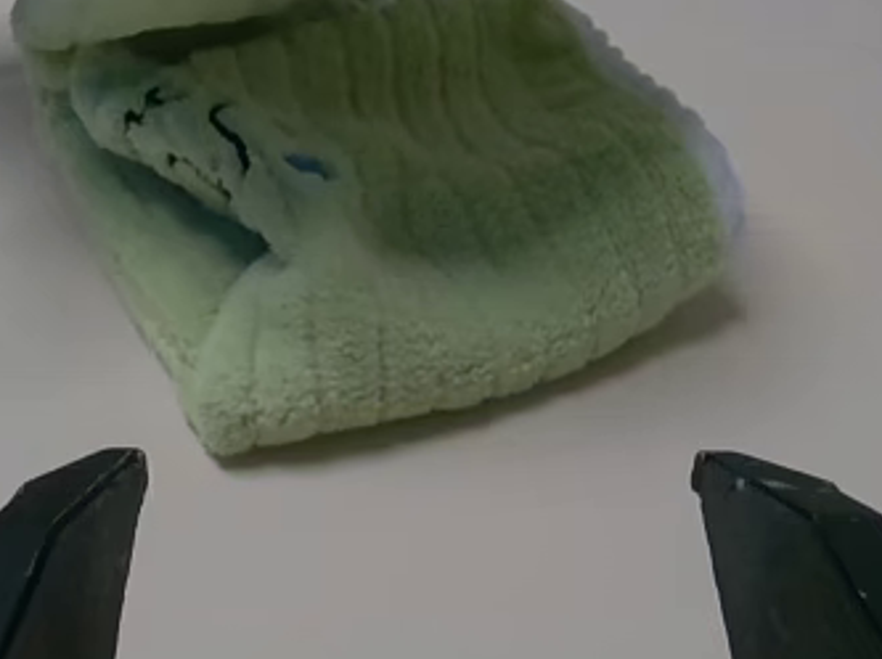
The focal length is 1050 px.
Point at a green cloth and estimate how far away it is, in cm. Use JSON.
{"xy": [382, 197], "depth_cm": 23.7}
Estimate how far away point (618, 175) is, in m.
0.237
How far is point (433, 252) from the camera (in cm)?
23.0
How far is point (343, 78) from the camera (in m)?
0.255
